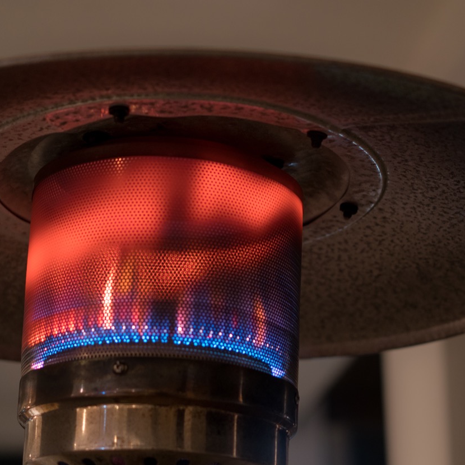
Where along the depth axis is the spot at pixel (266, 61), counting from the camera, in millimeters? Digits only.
1196
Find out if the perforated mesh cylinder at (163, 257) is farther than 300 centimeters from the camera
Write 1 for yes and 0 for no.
0
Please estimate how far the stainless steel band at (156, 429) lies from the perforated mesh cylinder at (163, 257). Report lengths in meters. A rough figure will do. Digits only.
0.17
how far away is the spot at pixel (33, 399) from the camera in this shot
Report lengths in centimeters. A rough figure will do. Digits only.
140
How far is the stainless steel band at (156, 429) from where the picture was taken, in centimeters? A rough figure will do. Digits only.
134
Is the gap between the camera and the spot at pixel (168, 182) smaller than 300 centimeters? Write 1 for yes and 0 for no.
1
